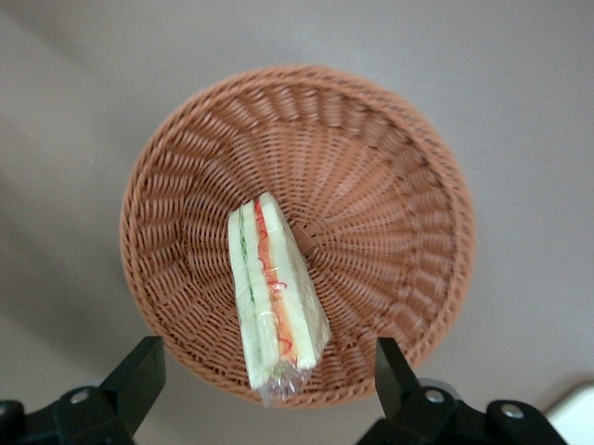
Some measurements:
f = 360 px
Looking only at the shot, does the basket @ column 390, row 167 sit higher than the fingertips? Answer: Yes.
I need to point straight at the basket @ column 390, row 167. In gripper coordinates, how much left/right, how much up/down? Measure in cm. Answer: Right 9.3 cm, up 7.8 cm.
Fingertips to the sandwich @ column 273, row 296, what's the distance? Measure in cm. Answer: 9.9 cm.
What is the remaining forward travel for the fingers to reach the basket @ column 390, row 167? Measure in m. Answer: 0.170 m.
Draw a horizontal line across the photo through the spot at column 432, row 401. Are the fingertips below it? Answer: No.
